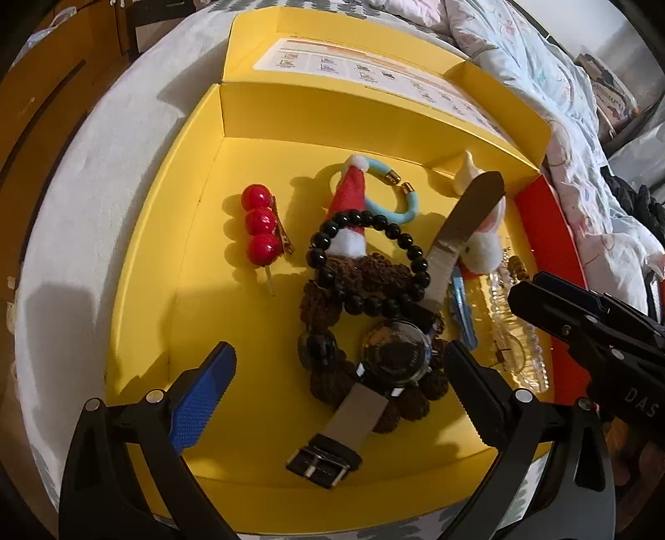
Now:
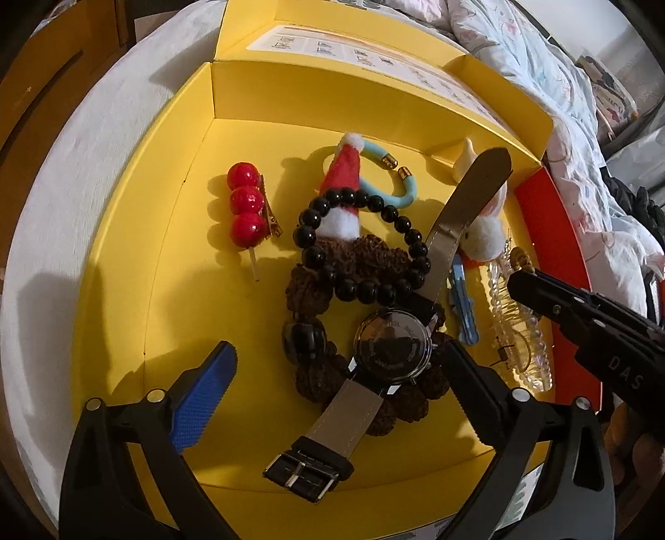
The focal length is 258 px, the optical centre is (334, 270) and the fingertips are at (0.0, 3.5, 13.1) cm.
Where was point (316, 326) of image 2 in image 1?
[328, 337]
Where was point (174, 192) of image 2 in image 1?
[190, 212]
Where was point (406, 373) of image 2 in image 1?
[409, 377]
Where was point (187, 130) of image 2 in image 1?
[200, 152]
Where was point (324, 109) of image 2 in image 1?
[329, 128]
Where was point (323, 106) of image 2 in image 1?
[329, 125]
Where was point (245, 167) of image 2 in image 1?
[258, 189]
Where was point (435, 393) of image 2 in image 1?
[436, 394]
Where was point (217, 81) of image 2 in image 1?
[226, 102]
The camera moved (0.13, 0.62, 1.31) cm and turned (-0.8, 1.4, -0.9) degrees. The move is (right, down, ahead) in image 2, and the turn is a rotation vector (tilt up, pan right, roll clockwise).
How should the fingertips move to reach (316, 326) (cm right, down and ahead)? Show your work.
Same point in image 1: (328, 337)
Lens distortion: small
With the camera's turn undone = (328, 337) rotated by (0.8, -1.4, 0.9) degrees = (321, 333)
Disparity in y = 333 - 326 = 7 px, too small to triangulate
Estimated depth ≈ 10.5 cm
Right of the camera = (x - centre x) * depth / focal length = (316 - 334) * 10.5 / 258 = -0.7 cm
Down from the camera = (y - centre y) * depth / focal length = (326 - 270) * 10.5 / 258 = 2.3 cm
Offset = (right, down, depth) - fingertips = (-0.7, 2.3, 10.5) - (0.0, 3.5, 13.1) = (-0.7, -1.2, -2.6) cm
Between the fingers? maybe
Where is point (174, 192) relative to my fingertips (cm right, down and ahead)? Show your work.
Same point in image 1: (190, 212)
Lens distortion: too large to triangulate
Estimated depth ≈ 12.6 cm
Right of the camera ≈ -9.5 cm
Down from the camera ≈ -4.6 cm
Offset = (right, down, depth) - fingertips = (-9.5, -4.6, 12.6) - (0.0, 3.5, 13.1) = (-9.5, -8.1, -0.5) cm
Between the fingers? no
